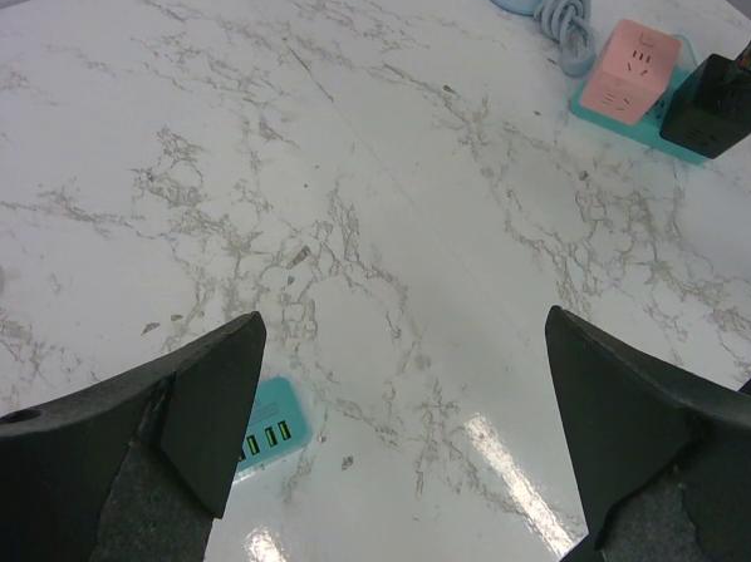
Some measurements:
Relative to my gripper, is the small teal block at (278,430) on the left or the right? Left
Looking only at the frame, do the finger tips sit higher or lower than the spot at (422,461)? Higher
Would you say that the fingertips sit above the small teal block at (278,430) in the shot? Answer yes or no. Yes
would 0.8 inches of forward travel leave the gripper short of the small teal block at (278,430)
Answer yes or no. Yes
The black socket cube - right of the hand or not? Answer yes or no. Yes
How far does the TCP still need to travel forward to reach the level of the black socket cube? 11.3 inches
